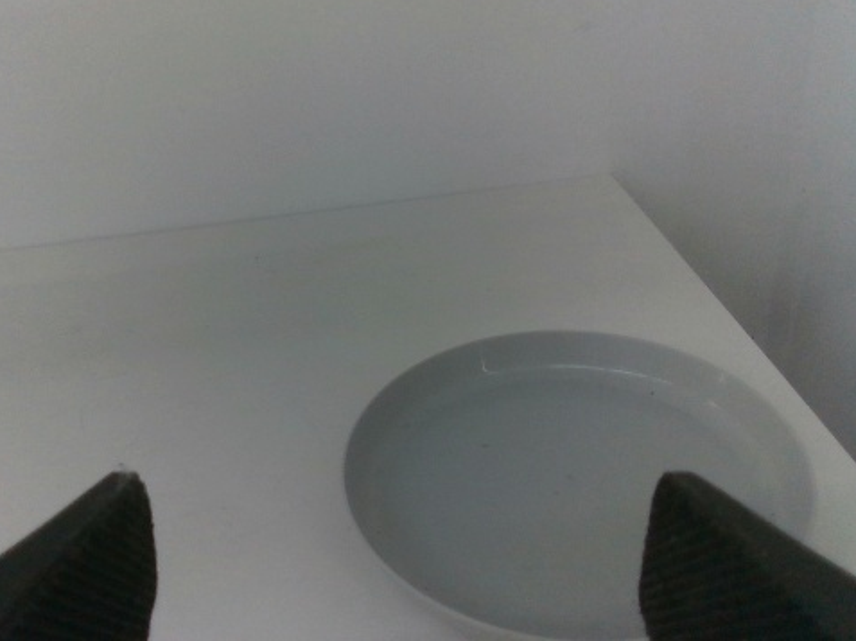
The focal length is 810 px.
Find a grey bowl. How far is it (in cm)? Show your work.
Pixel: (580, 476)
Edge pixels: (343, 475), (813, 497)
Apparent span = √((813 − 343)² + (497 − 475)²) = 471 px
Physical span ≈ 18.8 cm
Distance from the camera = focal length × physical span ÷ apparent span = 810 × 18.8 ÷ 471 = 32.3 cm
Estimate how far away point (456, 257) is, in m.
0.546
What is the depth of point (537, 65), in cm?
58.3
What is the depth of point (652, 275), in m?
0.500
